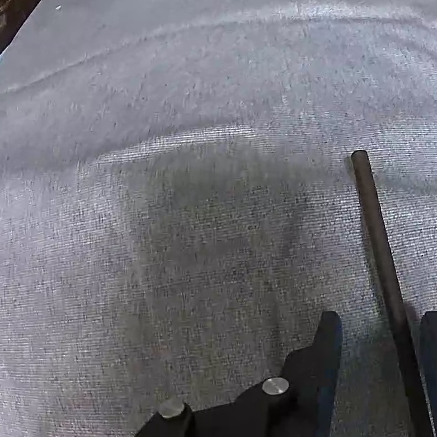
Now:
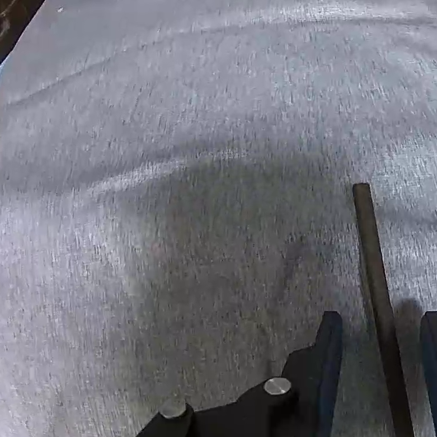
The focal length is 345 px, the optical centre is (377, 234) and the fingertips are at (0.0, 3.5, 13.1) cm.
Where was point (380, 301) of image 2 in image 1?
[382, 251]
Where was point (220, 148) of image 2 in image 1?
[225, 125]
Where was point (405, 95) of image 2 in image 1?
[393, 83]
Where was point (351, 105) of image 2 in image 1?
[344, 90]
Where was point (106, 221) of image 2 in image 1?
[113, 189]
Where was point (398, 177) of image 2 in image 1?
[390, 151]
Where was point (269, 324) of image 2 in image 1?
[276, 281]
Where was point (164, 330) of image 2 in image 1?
[170, 292]
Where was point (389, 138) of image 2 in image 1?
[380, 118]
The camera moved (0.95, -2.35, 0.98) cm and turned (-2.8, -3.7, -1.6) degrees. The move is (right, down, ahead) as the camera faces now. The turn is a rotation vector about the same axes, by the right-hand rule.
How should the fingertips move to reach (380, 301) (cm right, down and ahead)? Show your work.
Match in image 1: (382, 251)
Lens distortion: small
Corrected for the turn = (382, 251) rotated by (2.8, 3.7, 1.6) degrees = (404, 235)
Shift in y = 235 − 301 = -66 px
Pixels from centre = 235 − 234 = 1 px
Depth = (focal length × move down − pixels from centre × move ahead) ÷ shift = (345 × (-2.35) − 1 × 0.98) ÷ (-66) = (-810.75 − 0.98) ÷ (-66) = -811.73 ÷ (-66) = 12.3 cm
Right of the camera = (x − centre x) × depth ÷ focal length = (380 − 377) × 12.3 ÷ 345 = 0.1 cm
Down from the camera = (y − centre y) × depth ÷ focal length = (301 − 234) × 12.3 ÷ 345 = 2.4 cm
From the fingertips = (right, down, depth) − fingertips = (0.1, 2.4, 12.3) − (0.0, 3.5, 13.1) = (0.1, -1.1, -0.8) cm
Would closing now pinch that exact spot? maybe
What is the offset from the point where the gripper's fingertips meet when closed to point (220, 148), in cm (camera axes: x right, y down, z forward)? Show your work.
Match in image 1: (225, 125)
Lens distortion: too large to triangulate
Depth by eye ≈ 14.6 cm
Right of the camera ≈ -7.4 cm
Down from the camera ≈ -4.0 cm
From the fingertips = (right, down, depth) − fingertips = (-7.4, -4.0, 14.6) − (0.0, 3.5, 13.1) = (-7.4, -7.5, 1.5) cm
Would closing now pinch that exact spot? no
